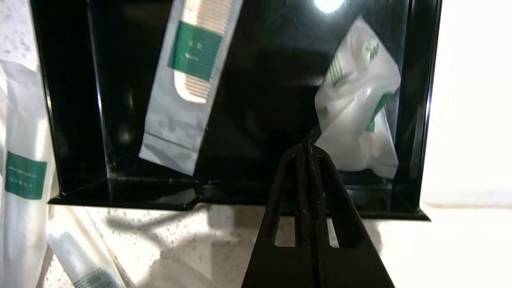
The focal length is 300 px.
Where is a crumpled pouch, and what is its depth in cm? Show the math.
Pixel: (359, 120)
Endpoints: (315, 95), (390, 97)
Span in pixels = sqrt((390 - 315)^2 + (97 - 95)^2) = 75 px
True span ≈ 4.2 cm
Depth = focal length * true span / span in pixels = 300 * 4.2 / 75 = 16.8 cm
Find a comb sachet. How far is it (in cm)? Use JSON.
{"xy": [190, 88], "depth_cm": 18.8}
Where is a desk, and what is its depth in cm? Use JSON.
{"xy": [178, 239], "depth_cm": 22.3}
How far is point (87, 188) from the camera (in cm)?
18.9
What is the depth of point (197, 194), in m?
0.18
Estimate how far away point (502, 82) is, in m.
0.19
